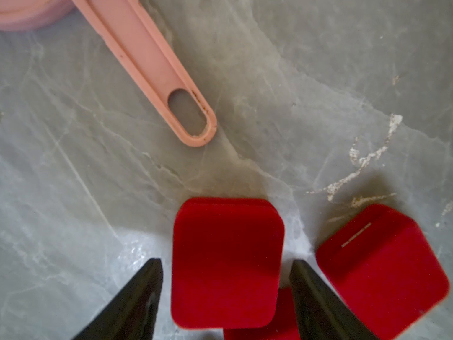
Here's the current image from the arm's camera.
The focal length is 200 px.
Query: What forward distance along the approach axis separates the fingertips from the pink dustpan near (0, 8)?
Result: ~4 cm
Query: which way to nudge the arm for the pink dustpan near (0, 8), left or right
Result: left
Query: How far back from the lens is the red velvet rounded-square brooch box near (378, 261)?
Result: ~10 cm
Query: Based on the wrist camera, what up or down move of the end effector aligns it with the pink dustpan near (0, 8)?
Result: up: 10 cm
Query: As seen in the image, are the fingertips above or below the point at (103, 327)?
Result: above
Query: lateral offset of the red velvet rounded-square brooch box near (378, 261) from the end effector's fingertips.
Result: right: 8 cm
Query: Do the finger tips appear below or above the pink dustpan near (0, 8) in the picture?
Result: below
